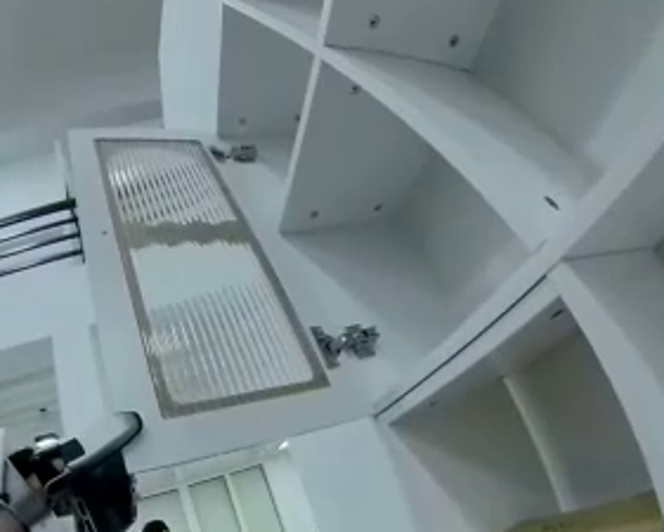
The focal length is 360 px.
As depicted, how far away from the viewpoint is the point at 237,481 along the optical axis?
5383 mm

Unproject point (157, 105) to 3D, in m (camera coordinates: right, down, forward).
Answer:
(-1.657, -1.787, 3.503)

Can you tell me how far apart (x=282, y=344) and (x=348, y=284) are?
15.9cm

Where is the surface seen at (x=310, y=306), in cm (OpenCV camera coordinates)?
(-2.9, 5.6, 52.4)

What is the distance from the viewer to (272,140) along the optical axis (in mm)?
810

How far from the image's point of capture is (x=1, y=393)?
5.877ft

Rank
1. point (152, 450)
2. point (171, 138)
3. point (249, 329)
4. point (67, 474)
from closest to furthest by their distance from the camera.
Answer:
point (67, 474) → point (152, 450) → point (249, 329) → point (171, 138)

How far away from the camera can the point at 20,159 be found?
293.4 centimetres

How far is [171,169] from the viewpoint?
2.100 feet

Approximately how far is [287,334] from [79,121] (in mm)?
3930

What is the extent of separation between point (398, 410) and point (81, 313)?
1.803 m

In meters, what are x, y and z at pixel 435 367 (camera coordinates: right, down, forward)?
(0.104, 0.092, 0.355)

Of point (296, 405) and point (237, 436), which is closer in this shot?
point (237, 436)

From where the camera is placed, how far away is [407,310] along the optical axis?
57.9 centimetres

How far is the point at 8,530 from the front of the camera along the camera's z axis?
155mm

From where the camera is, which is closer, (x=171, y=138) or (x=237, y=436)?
(x=237, y=436)

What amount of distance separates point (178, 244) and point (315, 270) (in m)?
0.212

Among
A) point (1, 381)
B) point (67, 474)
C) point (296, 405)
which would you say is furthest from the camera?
point (1, 381)

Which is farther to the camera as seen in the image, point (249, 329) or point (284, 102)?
point (284, 102)

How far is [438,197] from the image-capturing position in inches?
25.37

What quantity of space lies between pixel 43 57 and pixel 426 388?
15.279 feet

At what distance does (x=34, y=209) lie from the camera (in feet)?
7.305

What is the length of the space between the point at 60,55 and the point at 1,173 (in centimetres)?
147.5
